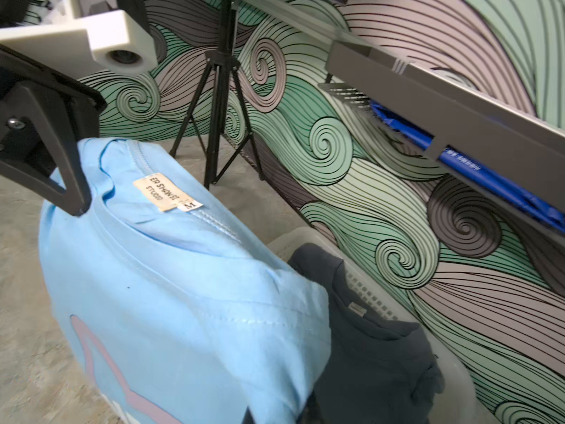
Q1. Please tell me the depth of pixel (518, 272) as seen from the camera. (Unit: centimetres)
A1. Relative to the camera, pixel (518, 272) sits at a depth of 40.1 centimetres.

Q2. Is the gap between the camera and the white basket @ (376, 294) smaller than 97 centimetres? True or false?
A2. True.

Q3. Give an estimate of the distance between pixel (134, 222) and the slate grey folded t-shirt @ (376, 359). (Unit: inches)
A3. Pixel (134, 222) and the slate grey folded t-shirt @ (376, 359) sit about 16.4 inches from each other.

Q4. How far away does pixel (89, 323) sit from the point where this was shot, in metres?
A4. The camera is separated from pixel (89, 323) by 0.175 metres.

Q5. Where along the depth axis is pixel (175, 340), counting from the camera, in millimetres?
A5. Pixel (175, 340) has a depth from the camera of 126 millimetres.

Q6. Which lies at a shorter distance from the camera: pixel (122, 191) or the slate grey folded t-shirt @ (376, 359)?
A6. Of pixel (122, 191) and the slate grey folded t-shirt @ (376, 359), the lower depth value goes to pixel (122, 191).

